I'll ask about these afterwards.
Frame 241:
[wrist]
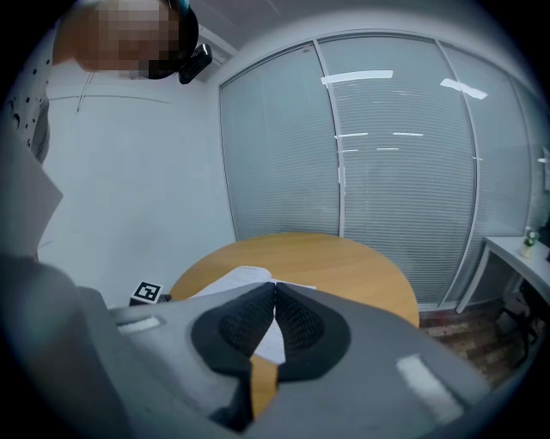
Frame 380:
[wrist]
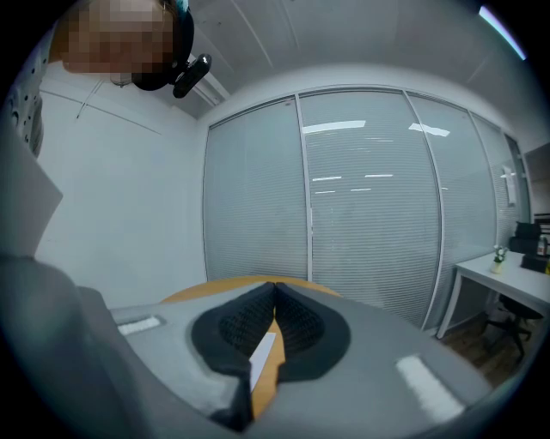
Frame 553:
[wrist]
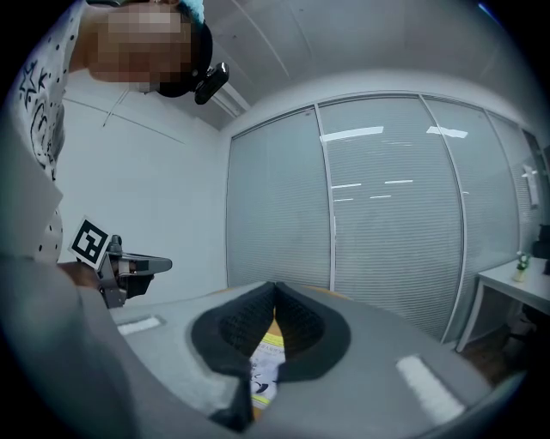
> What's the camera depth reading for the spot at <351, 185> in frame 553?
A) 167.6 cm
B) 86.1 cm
B
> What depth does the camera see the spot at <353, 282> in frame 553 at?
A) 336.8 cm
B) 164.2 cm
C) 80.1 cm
C
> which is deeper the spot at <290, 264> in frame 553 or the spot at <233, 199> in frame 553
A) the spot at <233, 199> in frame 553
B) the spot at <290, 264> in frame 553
A
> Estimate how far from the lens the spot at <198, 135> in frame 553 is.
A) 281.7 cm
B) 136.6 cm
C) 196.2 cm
B
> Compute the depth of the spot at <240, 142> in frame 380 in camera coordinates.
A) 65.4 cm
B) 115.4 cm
B
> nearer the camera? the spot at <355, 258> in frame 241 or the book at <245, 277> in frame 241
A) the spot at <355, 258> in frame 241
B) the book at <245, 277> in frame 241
B
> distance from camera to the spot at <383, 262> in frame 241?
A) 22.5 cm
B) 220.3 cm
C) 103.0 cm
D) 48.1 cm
D
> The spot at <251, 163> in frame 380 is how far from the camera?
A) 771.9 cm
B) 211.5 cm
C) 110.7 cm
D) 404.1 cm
C
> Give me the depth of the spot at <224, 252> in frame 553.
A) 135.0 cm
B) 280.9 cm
A
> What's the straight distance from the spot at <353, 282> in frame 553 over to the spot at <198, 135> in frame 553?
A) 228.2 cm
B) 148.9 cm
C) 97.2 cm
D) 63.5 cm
A
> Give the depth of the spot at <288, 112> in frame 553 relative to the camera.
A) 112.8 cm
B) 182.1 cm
A
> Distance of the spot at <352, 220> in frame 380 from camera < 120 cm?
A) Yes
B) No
A
